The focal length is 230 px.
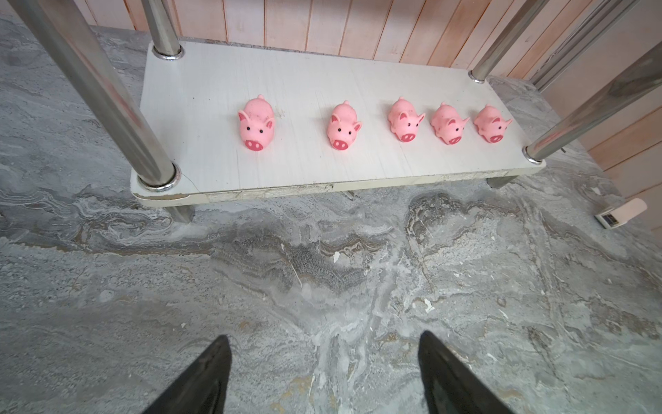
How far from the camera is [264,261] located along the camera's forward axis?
0.803 feet

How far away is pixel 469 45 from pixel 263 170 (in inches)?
21.93

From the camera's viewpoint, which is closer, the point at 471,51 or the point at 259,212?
the point at 259,212

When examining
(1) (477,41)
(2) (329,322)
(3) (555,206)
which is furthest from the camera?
(1) (477,41)

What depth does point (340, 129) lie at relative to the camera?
23.2 cm

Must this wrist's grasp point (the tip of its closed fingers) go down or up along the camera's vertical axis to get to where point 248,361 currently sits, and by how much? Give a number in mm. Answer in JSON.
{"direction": "down", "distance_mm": 73}

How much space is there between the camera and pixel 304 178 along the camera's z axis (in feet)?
0.733

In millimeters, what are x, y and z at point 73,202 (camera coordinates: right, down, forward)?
(-249, -9, 229)

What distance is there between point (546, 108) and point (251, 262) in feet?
2.339

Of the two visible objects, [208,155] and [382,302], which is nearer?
[208,155]

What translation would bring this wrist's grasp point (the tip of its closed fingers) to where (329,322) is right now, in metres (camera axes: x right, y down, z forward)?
(0.004, 0.053, 0.138)

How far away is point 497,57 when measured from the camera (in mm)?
354

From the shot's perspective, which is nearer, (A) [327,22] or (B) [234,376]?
(B) [234,376]

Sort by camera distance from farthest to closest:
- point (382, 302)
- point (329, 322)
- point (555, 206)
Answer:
point (555, 206) > point (382, 302) > point (329, 322)

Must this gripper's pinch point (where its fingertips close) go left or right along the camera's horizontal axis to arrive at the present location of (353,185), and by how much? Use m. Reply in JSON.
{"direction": "right", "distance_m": 0.029}

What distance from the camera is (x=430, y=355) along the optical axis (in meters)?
0.083

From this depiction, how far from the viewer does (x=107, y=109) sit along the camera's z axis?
0.125 metres

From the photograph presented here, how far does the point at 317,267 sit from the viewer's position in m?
0.254

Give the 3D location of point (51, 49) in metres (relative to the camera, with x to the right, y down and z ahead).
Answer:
(-0.114, -0.064, 0.097)

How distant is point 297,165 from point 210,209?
0.363ft

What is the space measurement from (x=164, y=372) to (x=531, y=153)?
0.476 meters

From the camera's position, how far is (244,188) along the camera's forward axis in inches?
8.05

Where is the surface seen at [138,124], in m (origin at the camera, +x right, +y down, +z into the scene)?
(-0.118, -0.052, 0.147)

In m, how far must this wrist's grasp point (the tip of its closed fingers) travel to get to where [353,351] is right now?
0.154

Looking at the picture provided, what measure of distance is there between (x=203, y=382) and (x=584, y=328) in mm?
443

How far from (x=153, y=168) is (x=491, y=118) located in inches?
14.79

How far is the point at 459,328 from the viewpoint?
26.0 cm
